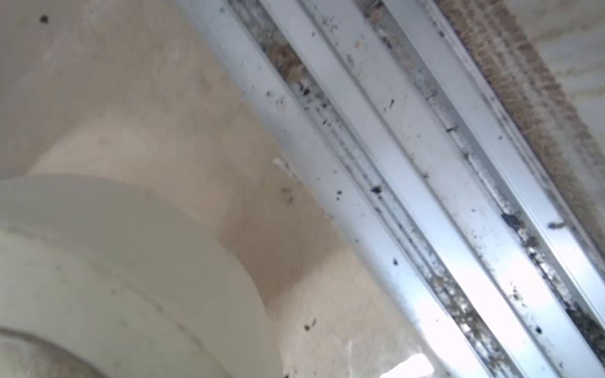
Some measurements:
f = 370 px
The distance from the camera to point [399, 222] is 141 millimeters.
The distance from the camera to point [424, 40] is 159 millimeters.
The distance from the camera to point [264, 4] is 128 millimeters.
